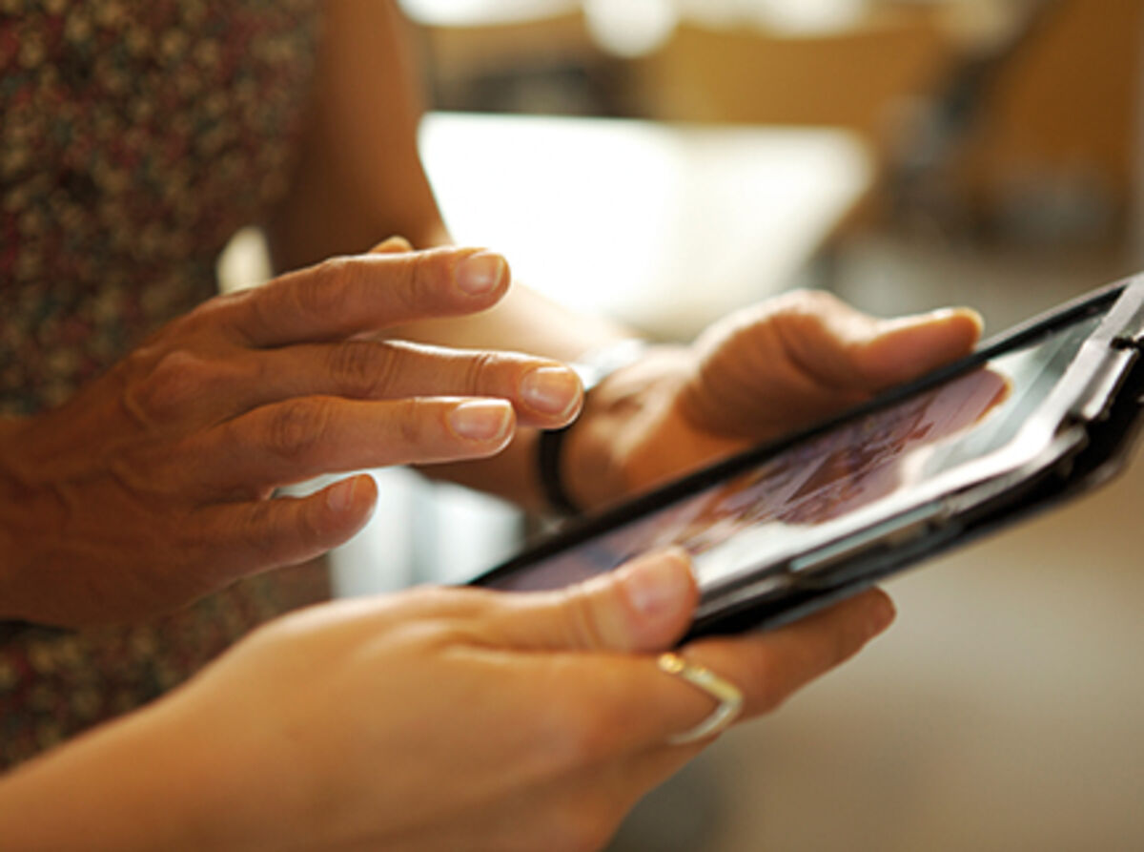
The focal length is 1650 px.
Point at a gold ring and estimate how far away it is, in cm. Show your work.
Pixel: (709, 687)
Endpoints: (677, 654), (722, 732)
Size in pixels = √((722 − 677)² + (732 − 654)²) = 90 px
True size ≈ 2.0 cm
Distance from the camera = focal length × true size / size in pixels = 1650 × 2.0 / 90 = 36.7 cm
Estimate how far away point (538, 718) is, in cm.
34.5
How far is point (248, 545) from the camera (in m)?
0.403
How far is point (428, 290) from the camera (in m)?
0.393
